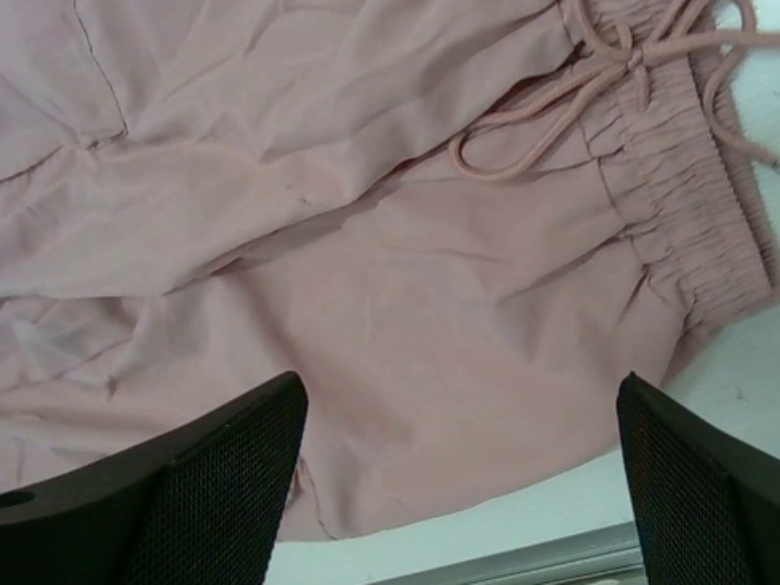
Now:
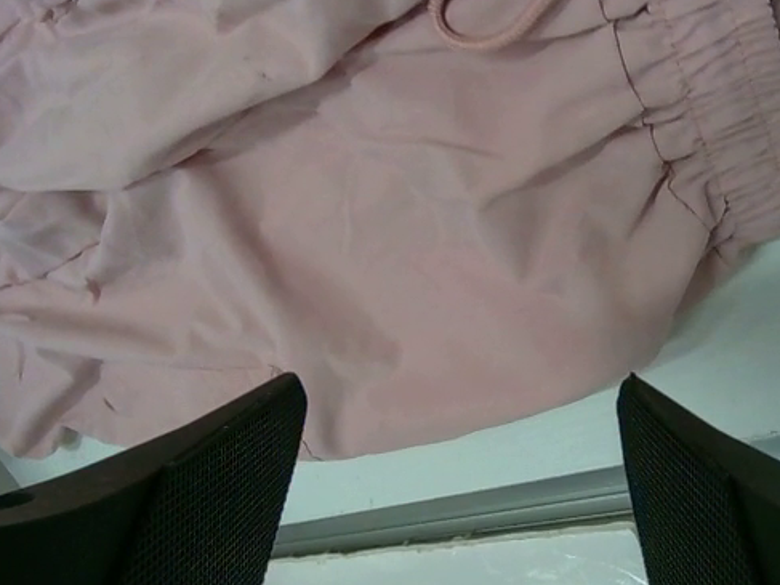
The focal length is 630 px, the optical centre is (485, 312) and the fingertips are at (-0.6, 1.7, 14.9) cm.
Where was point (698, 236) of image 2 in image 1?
[674, 322]
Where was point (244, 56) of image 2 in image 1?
[286, 185]
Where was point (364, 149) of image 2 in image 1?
[387, 258]
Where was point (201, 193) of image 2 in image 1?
[233, 297]
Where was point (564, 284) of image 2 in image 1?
[566, 365]
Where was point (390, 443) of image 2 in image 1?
[402, 518]
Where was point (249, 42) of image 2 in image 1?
[290, 173]
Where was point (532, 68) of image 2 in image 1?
[533, 193]
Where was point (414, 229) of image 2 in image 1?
[429, 323]
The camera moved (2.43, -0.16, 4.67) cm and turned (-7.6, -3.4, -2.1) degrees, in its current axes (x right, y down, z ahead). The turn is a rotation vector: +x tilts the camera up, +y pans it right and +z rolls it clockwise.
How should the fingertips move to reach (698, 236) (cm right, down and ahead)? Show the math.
In image 1: (674, 322)
Lens distortion: small
With the camera's turn undone = (674, 322) rotated by (7.6, 3.4, 2.1) degrees = (718, 245)
Shift in x = 718 − 698 = 20 px
Pixels from centre = 718 − 485 = 233 px
Depth = (focal length × move right − pixels from centre × move ahead) ÷ shift = (630 × 2.43 − 233 × 4.67) ÷ 20 = (1530.9 − 1088.11) ÷ 20 = 442.79 ÷ 20 = 22.1 cm
Right of the camera = (x − centre x) × depth ÷ focal length = (698 − 485) × 22.1 ÷ 630 = 7.5 cm
Down from the camera = (y − centre y) × depth ÷ focal length = (236 − 312) × 22.1 ÷ 630 = -2.7 cm
From the fingertips = (right, down, depth) − fingertips = (7.5, -2.7, 22.1) − (-0.6, 1.7, 14.9) = (8.1, -4.4, 7.2) cm
Between the fingers? no
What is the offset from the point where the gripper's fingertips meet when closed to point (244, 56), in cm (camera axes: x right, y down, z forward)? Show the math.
In image 1: (286, 185)
Lens distortion: small
With the camera's turn undone = (286, 185) rotated by (7.6, 3.4, 2.1) degrees = (326, 91)
Shift in x = 326 − 244 = 82 px
Pixels from centre = 326 − 485 = -159 px
Depth = (focal length × move right − pixels from centre × move ahead) ÷ shift = (630 × 2.43 − (-159) × 4.67) ÷ 82 = (1530.9 − (-742.53)) ÷ 82 = 2273.43 ÷ 82 = 27.7 cm
Right of the camera ≈ -10.7 cm
Down from the camera ≈ -11.4 cm
From the fingertips = (right, down, depth) − fingertips = (-10.7, -11.4, 27.7) − (-0.6, 1.7, 14.9) = (-10.1, -13.1, 12.8) cm
Between the fingers? no
